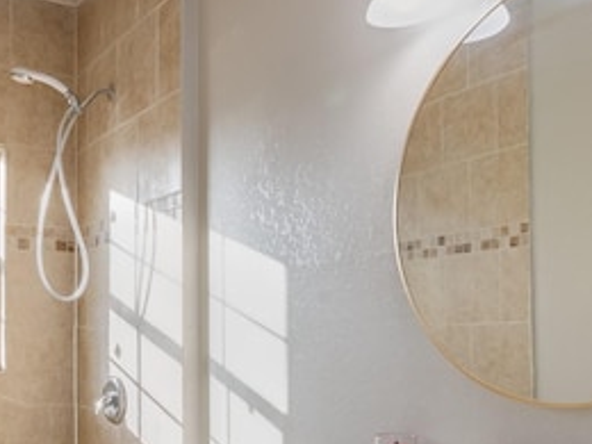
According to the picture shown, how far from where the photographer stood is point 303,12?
1.93m

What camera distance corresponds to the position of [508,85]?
1415mm

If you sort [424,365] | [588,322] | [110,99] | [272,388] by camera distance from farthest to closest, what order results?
[110,99] → [272,388] → [424,365] → [588,322]

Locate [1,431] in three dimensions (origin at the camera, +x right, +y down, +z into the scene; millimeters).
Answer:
(-1145, 812, 2688)

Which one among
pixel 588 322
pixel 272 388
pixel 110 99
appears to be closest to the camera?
pixel 588 322

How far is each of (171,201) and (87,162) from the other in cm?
77

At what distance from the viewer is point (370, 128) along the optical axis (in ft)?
5.57

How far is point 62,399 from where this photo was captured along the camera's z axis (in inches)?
112

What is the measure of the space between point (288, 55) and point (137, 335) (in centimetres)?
108

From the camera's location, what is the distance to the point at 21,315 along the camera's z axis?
2.80m

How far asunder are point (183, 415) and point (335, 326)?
714mm

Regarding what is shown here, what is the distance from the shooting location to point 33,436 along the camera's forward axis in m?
2.76

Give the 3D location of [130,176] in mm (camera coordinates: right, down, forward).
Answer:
(-586, -156, 2585)

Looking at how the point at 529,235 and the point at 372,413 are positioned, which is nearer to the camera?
the point at 529,235

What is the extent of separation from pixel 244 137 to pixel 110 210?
84cm

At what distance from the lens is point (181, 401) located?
2.20 m

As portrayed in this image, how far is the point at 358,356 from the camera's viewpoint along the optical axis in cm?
167

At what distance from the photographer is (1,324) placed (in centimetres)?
277

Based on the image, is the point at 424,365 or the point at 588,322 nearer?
the point at 588,322

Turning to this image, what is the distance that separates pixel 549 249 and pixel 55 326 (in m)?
2.12

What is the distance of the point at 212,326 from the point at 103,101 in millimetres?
1117

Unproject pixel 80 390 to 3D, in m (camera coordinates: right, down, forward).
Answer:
(-0.87, 0.68, 2.87)

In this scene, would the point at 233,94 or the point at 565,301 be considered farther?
the point at 233,94
